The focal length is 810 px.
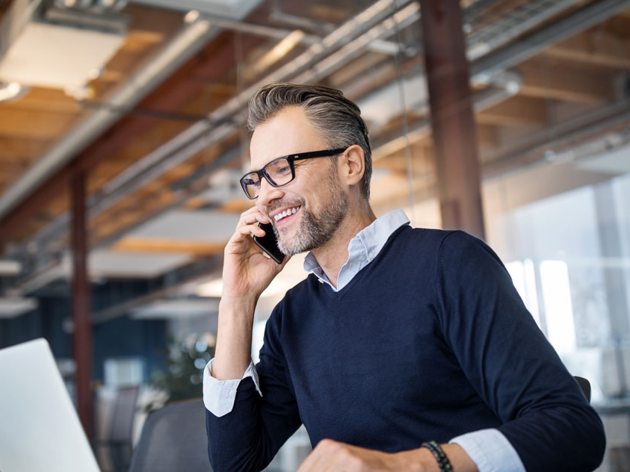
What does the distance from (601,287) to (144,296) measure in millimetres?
2953

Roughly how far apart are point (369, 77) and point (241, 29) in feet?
3.46

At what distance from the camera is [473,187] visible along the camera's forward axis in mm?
4038

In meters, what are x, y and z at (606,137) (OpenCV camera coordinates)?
(1.23, -0.42, 3.49)

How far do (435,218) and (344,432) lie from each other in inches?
106

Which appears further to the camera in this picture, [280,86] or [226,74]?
[226,74]

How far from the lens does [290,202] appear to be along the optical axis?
5.90ft

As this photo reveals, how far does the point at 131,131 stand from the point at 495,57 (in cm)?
240

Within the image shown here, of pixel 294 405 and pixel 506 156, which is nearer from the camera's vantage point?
pixel 294 405

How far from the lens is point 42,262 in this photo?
481cm

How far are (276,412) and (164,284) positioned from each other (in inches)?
143

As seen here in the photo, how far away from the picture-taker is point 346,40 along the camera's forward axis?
184 inches

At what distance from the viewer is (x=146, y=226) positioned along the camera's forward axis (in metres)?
5.43

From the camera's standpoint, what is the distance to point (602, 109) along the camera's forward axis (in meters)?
3.50

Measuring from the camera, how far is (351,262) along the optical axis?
1721mm

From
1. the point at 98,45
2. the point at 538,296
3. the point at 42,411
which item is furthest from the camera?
the point at 98,45

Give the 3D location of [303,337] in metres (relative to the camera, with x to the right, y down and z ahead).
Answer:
(-0.02, 0.22, 1.76)

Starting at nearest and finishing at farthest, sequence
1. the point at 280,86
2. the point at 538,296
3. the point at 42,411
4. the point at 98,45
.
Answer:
the point at 42,411 → the point at 280,86 → the point at 538,296 → the point at 98,45

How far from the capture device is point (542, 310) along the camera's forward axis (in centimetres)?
368

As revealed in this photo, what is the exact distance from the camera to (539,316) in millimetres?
3688

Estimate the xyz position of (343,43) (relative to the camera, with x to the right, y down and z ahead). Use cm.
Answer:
(16, -111, 469)

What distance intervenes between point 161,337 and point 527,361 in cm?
415

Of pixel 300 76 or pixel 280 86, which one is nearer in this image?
pixel 280 86
